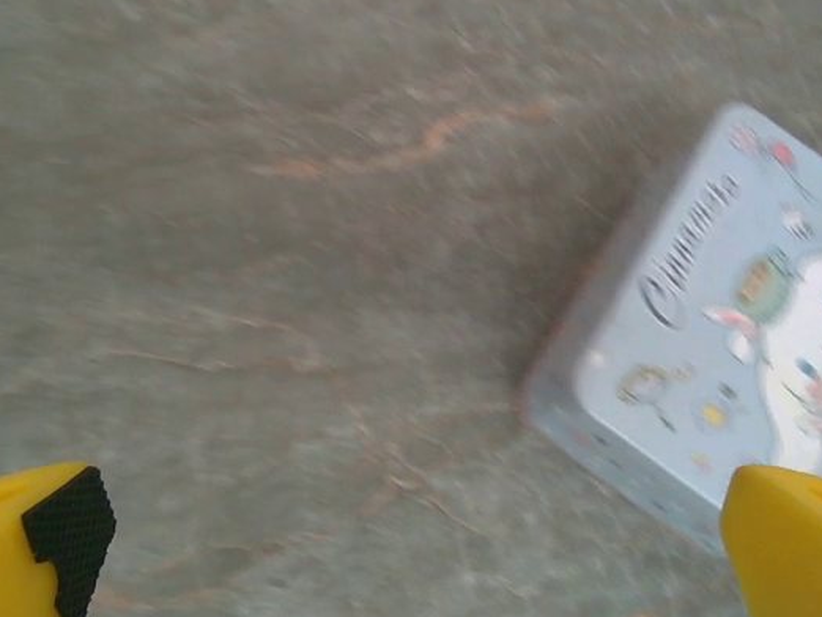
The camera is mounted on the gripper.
the pastel cartoon tin box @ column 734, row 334 lateral position vs fingertips (metres):
0.130 right
TCP to the pastel cartoon tin box along tool axis (metres):
0.147
